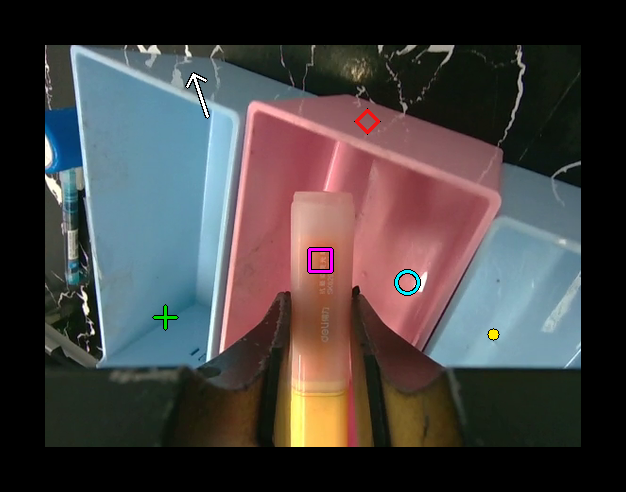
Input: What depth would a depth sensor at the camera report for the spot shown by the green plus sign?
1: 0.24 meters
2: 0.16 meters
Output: 1
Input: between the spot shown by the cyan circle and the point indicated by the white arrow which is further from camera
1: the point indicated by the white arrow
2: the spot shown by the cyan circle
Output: 2
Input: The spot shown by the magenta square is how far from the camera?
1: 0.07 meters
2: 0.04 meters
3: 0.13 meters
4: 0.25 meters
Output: 3
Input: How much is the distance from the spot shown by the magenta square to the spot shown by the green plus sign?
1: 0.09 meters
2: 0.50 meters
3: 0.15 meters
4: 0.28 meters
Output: 3
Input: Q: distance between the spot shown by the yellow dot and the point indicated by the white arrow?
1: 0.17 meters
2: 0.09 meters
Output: 1
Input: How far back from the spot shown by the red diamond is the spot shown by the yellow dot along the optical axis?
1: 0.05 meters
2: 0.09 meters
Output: 1
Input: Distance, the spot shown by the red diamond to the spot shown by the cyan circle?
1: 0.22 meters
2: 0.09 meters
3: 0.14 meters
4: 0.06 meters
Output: 2
